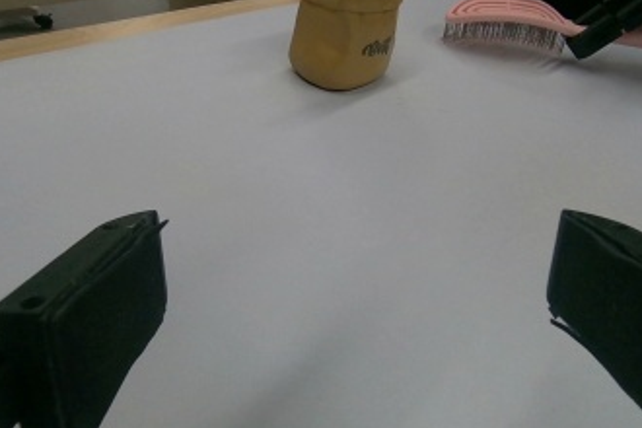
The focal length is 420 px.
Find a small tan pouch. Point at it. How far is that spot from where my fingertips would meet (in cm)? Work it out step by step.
Where the fingertips would meet: pixel (347, 230), depth ≈ 11.4 cm
Small tan pouch: pixel (347, 18), depth ≈ 29.3 cm
Ahead = object depth - fingertip depth = 29.3 - 11.4 = 17.9 cm
Right of the fingertips ≈ 1.5 cm
Down from the fingertips ≈ -13.5 cm
Straight-line distance = √(ahead² + right² + down²) = √(17.9² + 1.5² + (-13.5)²) = 22.5 cm
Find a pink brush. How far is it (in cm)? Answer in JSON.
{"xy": [495, 18], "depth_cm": 40.7}
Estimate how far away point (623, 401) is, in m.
0.161
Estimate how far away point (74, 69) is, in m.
0.320
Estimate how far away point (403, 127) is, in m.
0.300
